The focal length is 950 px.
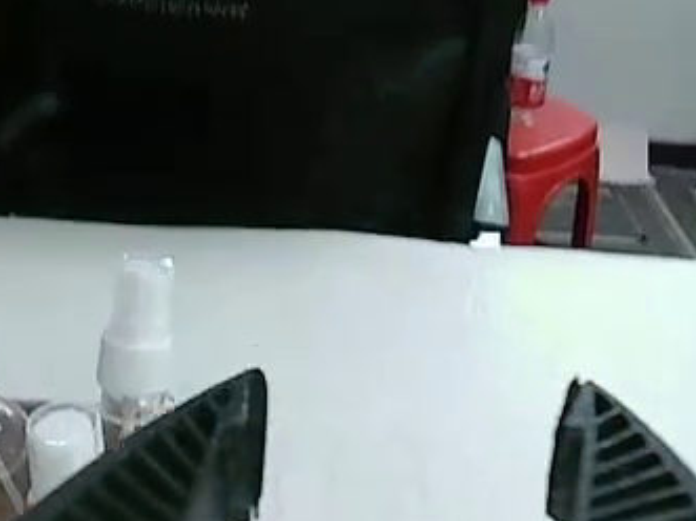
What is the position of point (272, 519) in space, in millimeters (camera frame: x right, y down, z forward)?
(-32, 110, 405)

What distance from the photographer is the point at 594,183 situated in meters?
1.618

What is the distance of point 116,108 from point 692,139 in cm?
188.4

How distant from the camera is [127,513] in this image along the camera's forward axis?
101 mm

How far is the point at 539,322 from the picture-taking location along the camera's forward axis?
1.753 feet

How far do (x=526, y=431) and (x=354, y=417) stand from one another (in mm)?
83

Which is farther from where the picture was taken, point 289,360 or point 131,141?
point 131,141

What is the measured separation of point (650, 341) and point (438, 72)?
0.255 meters

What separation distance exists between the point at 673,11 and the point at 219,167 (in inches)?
66.29

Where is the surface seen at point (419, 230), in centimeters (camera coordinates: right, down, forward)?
(6.1, -2.6, 80.2)

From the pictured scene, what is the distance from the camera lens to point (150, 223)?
2.573ft

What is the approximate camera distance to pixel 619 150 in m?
2.254

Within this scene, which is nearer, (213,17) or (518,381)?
(518,381)

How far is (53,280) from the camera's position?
0.547 meters

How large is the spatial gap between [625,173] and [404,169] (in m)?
1.552

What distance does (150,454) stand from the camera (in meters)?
0.111

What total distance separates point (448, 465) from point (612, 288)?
18.6 cm

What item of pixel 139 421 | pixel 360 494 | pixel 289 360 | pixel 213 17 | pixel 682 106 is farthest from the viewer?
pixel 682 106

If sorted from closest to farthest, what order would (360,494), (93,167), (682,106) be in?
(360,494)
(93,167)
(682,106)

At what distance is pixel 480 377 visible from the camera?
19.36 inches

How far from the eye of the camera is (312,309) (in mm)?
534

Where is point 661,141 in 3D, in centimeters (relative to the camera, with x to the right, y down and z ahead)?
(75.3, -28.6, 229.5)
